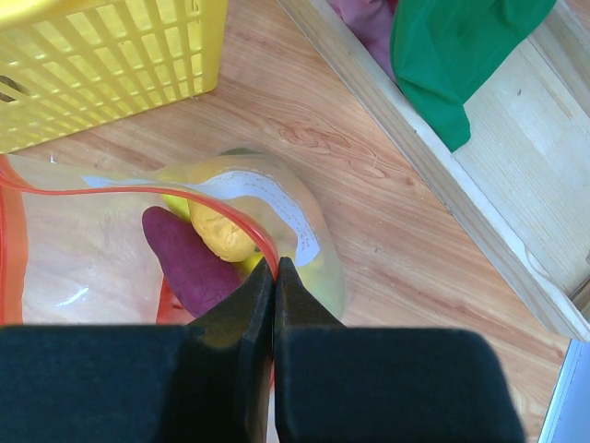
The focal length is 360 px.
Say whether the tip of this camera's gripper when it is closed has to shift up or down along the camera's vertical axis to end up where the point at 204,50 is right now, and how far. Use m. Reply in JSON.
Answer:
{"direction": "up", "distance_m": 0.147}

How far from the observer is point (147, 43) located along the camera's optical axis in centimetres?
22.5

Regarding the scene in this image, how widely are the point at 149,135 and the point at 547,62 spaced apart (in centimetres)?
48.0

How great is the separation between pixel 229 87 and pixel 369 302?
0.929 ft

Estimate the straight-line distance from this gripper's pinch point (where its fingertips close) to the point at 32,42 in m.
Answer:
0.18

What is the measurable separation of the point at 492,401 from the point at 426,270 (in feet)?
1.34

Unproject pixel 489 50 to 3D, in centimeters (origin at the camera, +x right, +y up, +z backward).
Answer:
(23.3, 19.9, -41.8)

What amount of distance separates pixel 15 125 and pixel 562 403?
0.64 meters

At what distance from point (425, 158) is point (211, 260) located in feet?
0.82

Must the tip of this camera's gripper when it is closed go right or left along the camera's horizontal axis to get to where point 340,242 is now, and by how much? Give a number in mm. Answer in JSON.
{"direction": "right", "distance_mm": 60}

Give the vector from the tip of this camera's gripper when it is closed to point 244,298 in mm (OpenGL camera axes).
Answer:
(-6, -2, 52)

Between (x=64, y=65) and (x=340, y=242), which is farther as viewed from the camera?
(x=340, y=242)

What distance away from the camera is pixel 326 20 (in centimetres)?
35.6

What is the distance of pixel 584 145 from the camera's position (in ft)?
1.45

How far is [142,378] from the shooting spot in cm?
3.0

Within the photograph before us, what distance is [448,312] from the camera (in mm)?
412

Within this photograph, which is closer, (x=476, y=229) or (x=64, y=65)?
(x=64, y=65)

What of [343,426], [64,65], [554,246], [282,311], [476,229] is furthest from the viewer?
[554,246]

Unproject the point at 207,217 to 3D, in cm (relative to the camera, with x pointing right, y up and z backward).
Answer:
(-5.9, 0.1, -25.3)

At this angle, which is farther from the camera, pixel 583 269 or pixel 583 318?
pixel 583 269

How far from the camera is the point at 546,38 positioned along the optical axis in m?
0.42

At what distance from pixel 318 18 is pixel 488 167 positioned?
0.844 ft

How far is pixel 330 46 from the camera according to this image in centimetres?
38.1

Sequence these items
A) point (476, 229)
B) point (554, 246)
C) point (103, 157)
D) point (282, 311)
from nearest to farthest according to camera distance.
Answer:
point (282, 311) < point (103, 157) < point (476, 229) < point (554, 246)

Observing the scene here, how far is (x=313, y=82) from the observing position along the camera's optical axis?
1.329 feet

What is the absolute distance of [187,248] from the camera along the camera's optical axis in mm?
270

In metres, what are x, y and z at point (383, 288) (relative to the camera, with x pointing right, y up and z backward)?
(0.102, -0.078, -0.403)
